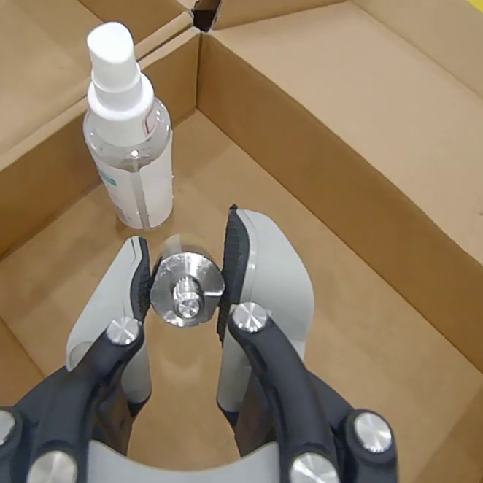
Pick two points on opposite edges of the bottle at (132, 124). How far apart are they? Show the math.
Actual size ≈ 3.9 cm
Edges: (86, 145), (166, 110)
Size in the image = √((166 - 86)² + (145 - 110)²) = 87 px
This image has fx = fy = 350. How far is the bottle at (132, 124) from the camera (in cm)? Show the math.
Distance = focal length × actual size / size in the image = 350 × 3.9 / 87 = 15.7 cm
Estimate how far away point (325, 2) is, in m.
0.29
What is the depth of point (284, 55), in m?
0.22
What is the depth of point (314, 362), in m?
0.22
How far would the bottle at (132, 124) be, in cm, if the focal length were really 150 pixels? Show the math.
Distance = focal length × actual size / size in the image = 150 × 3.9 / 87 = 6.7 cm
